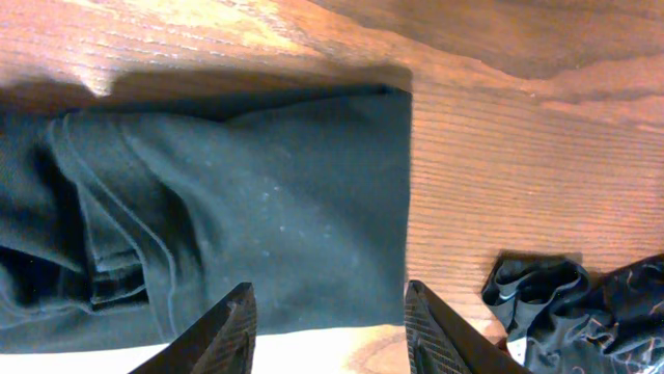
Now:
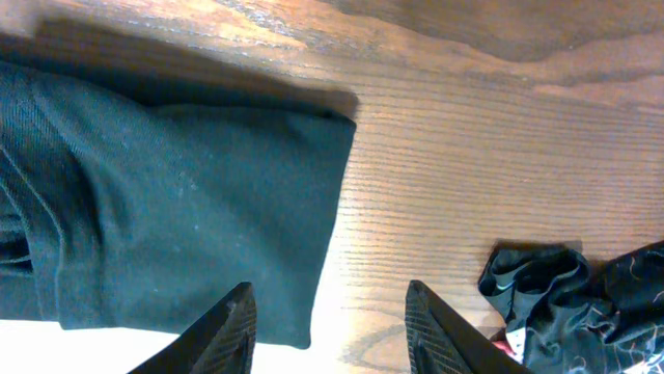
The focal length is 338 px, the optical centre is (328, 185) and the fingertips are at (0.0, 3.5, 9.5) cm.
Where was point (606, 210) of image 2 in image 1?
[605, 223]
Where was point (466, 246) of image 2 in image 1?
[471, 256]
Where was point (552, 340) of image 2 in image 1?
[552, 350]
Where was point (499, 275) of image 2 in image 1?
[502, 285]
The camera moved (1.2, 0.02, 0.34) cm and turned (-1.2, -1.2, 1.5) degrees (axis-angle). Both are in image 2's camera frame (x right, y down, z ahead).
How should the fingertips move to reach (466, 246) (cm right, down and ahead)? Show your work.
Match in image 1: (471, 256)
Lens distortion: small
Without the rotation = (471, 256) rotated by (1.2, 1.2, -1.5) degrees = (481, 245)
Shift in x = 481 - 466 = 15 px
Pixels from centre = 481 - 328 = 153 px
Depth = (focal length × move right - pixels from centre × move ahead) / shift = (338 × 1.2 - 153 × 0.34) / 15 = (405.6 - 52.02) / 15 = 353.58 / 15 = 23.6 cm
Right of the camera = (x - centre x) × depth / focal length = (466 - 328) × 23.6 / 338 = 9.6 cm
Down from the camera = (y - centre y) × depth / focal length = (246 - 185) × 23.6 / 338 = 4.3 cm
Offset = (right, down, depth) - fingertips = (9.6, 4.3, 23.6) - (0.0, 3.5, 9.5) = (9.6, 0.8, 14.1) cm
Would the fingertips close on that exact spot? no
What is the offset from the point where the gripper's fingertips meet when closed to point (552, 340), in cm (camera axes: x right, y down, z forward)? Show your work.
Match in image 1: (552, 350)
Lens distortion: small, but the shift is too small to rely on once the turn is undone
Estimated depth ≈ 24.8 cm
Right of the camera ≈ 16.6 cm
Down from the camera ≈ 11.5 cm
Offset = (right, down, depth) - fingertips = (16.6, 11.5, 24.8) - (0.0, 3.5, 9.5) = (16.6, 8.0, 15.3) cm
Would the fingertips close on that exact spot? no
